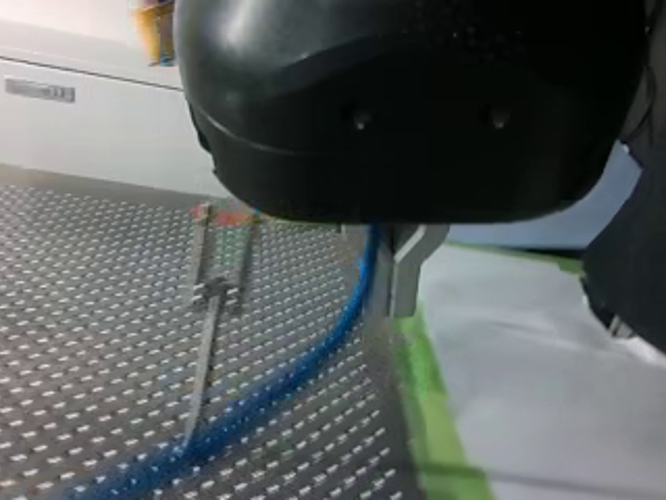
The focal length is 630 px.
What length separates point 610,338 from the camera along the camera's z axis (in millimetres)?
748

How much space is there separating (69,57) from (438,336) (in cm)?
92.1

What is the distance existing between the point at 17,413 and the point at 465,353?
1.238 ft

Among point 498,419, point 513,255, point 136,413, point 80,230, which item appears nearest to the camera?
point 136,413

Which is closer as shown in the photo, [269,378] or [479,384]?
[269,378]

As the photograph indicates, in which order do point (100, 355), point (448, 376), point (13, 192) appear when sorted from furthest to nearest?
point (13, 192) → point (448, 376) → point (100, 355)

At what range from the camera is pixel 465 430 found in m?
0.481

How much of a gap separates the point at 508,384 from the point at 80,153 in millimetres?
966

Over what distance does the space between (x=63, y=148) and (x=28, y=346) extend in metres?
0.845

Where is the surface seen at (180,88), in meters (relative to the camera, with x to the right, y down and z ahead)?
(-0.286, -0.302, 1.201)

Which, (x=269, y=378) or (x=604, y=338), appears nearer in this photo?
(x=269, y=378)

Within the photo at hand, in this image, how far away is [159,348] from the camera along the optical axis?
0.493m

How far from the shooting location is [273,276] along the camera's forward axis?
648 mm

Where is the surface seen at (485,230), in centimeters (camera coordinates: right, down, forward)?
(22.3, -2.9, 91.9)

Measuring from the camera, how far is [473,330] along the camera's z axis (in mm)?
645

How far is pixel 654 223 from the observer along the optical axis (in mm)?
769

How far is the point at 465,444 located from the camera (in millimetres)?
464

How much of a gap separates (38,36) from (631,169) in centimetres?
113.8

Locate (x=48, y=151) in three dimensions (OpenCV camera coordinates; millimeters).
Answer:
(-536, -186, 1213)

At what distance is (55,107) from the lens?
46.54 inches

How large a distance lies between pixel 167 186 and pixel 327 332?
79.0 cm

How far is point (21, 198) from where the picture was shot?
0.690 metres

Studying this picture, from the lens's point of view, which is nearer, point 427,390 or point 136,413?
point 136,413
